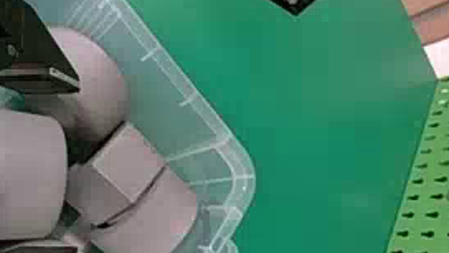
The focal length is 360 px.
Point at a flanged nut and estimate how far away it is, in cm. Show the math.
Location: (149, 217)
Endpoints: (133, 207), (171, 250)
Size in pixels = sqrt((171 - 133)^2 + (250 - 207)^2) = 57 px
Physical size ≈ 5.1 cm
Distance = focal length * physical size / size in pixels = 360 * 5.1 / 57 = 32.2 cm
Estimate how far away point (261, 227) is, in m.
0.529
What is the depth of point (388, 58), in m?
0.853
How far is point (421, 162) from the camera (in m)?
0.854
